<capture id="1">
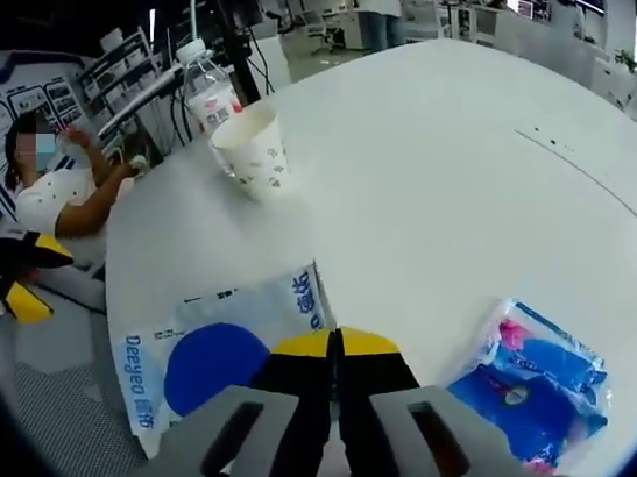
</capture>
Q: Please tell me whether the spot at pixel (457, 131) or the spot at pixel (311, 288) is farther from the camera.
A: spot at pixel (457, 131)
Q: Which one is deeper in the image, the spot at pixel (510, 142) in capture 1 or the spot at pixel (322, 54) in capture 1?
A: spot at pixel (322, 54) in capture 1
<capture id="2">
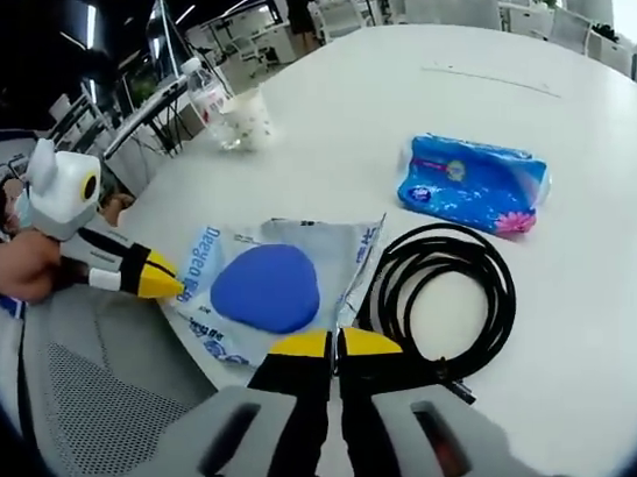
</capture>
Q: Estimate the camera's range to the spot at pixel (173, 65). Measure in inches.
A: 14.8
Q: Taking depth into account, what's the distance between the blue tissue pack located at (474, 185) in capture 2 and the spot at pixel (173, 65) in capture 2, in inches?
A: 23.9
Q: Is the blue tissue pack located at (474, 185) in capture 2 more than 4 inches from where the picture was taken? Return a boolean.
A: True
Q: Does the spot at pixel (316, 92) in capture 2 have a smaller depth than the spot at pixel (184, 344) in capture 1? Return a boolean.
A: False
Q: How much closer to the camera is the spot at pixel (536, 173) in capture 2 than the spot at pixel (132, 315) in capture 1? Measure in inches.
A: 2.5
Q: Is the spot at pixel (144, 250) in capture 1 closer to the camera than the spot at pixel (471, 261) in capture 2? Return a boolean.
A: False
